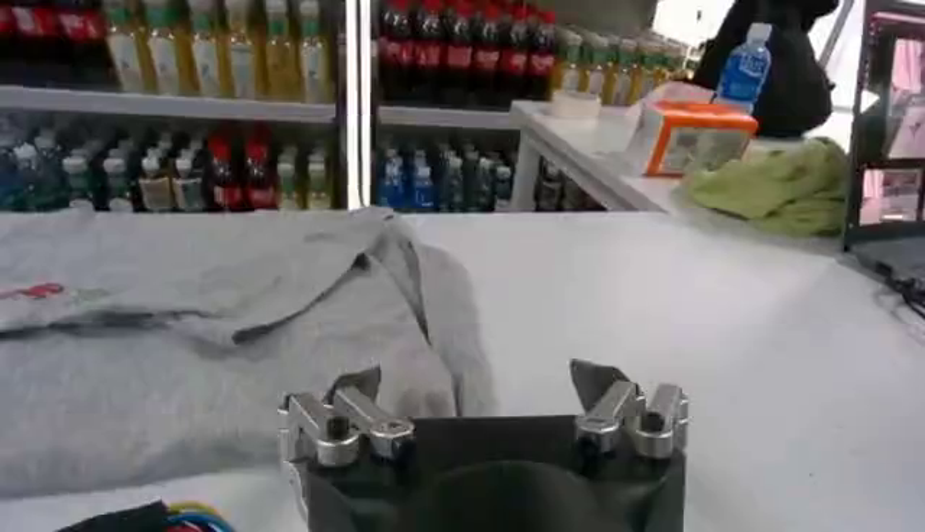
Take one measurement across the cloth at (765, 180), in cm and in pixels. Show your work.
True size ≈ 9.5 cm
Edge pixels: (763, 153), (769, 231)
Apparent size = √((769 − 763)² + (231 − 153)²) = 78 px
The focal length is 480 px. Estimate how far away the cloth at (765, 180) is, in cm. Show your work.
Distance from the camera = focal length × true size / apparent size = 480 × 9.5 / 78 = 58.5 cm
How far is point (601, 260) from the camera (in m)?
0.432
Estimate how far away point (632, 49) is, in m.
1.222
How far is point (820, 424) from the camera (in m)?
0.282
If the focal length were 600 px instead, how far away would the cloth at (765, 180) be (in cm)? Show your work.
Distance from the camera = focal length × true size / apparent size = 600 × 9.5 / 78 = 73.1 cm
